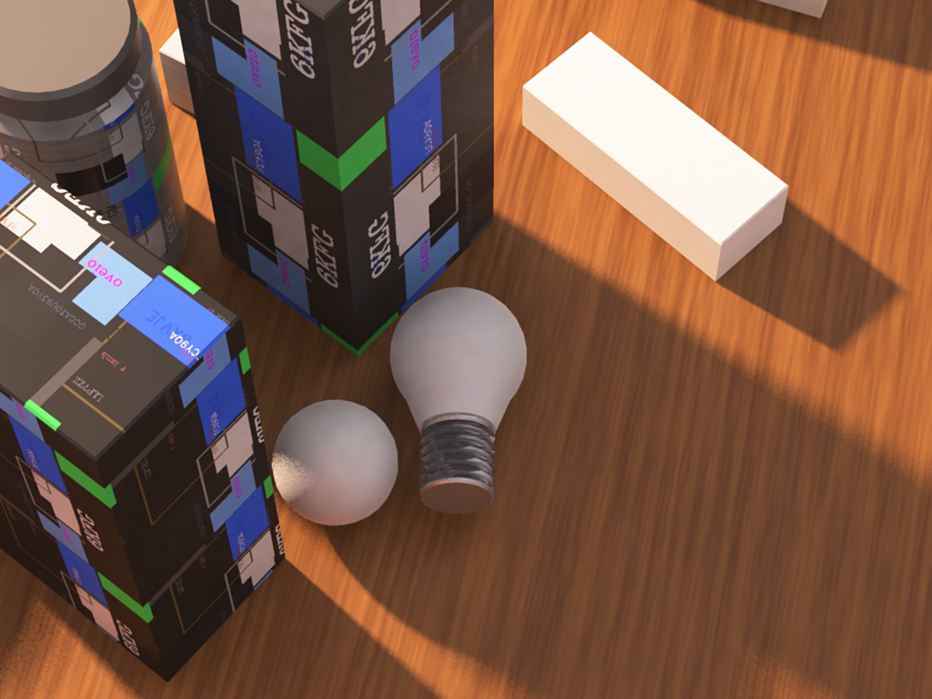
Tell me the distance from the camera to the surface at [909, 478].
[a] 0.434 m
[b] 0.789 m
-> [b]
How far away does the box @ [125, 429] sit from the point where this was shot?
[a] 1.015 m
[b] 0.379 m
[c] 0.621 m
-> [c]
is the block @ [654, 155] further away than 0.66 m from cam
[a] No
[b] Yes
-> [b]
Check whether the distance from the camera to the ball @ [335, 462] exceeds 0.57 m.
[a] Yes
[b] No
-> [a]
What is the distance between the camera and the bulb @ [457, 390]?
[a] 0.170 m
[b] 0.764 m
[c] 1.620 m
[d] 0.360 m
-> [b]
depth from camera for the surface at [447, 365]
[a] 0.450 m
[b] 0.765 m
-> [b]
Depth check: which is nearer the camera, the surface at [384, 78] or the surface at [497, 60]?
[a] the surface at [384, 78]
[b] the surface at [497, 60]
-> [a]
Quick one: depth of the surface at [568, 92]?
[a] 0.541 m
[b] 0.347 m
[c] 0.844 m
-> [c]
